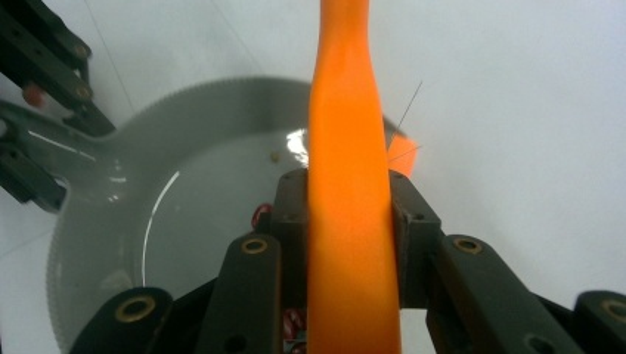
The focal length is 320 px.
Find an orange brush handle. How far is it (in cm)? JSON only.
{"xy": [353, 280], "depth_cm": 7.7}
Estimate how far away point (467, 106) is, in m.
0.199
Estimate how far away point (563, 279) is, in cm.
15.5
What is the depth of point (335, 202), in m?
0.086
